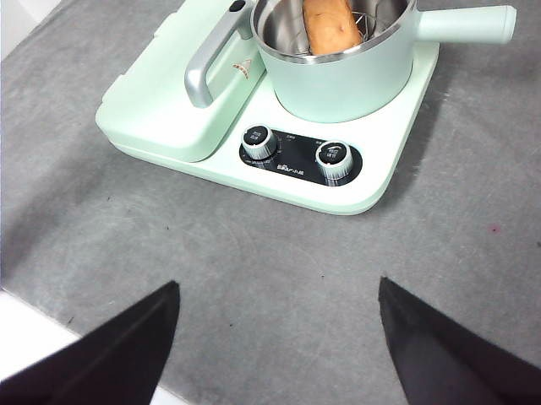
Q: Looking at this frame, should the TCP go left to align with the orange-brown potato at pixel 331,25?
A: No.
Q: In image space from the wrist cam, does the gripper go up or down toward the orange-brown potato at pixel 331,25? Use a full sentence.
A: To aim directly at the orange-brown potato at pixel 331,25, the end effector must shift, in its own camera frame, up.
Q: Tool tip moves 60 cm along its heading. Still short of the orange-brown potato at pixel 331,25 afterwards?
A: No.
